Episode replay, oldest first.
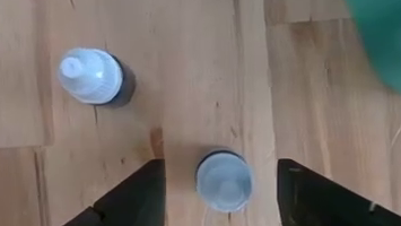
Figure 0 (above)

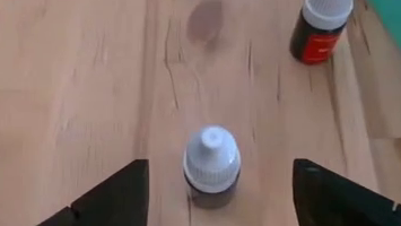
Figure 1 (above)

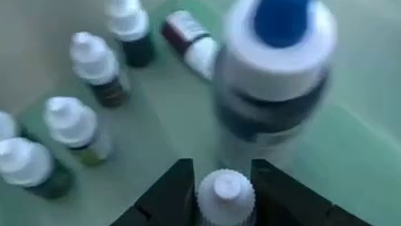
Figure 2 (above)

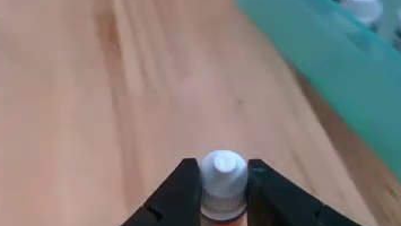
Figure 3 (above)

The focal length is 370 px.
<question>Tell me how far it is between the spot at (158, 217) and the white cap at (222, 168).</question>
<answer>0.032 m</answer>
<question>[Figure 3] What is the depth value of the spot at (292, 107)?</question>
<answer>0.184 m</answer>
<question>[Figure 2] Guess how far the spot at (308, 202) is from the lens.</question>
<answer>0.076 m</answer>
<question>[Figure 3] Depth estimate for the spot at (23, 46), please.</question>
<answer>0.266 m</answer>
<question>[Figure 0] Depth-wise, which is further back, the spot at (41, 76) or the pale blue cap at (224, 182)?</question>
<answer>the spot at (41, 76)</answer>
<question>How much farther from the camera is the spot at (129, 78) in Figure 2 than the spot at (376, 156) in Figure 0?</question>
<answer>0.052 m</answer>
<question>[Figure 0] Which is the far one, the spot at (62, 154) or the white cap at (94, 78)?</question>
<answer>the spot at (62, 154)</answer>
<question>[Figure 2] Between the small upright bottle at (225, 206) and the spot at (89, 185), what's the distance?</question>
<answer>0.105 m</answer>
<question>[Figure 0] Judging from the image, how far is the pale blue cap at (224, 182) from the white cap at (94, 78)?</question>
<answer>0.048 m</answer>
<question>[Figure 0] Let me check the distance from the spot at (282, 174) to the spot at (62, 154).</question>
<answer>0.091 m</answer>
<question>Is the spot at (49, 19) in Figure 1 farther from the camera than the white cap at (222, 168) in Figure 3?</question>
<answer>yep</answer>
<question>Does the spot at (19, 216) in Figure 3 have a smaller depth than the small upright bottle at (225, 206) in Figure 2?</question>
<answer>nope</answer>
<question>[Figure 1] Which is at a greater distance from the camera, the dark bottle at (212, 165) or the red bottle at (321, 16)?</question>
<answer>the red bottle</answer>
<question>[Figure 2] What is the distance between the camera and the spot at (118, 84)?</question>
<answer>0.180 m</answer>
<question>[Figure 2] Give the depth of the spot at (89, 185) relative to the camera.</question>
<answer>0.174 m</answer>
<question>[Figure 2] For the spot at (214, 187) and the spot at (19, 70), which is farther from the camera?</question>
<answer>the spot at (19, 70)</answer>
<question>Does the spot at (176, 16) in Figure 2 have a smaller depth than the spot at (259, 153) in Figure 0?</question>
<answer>nope</answer>
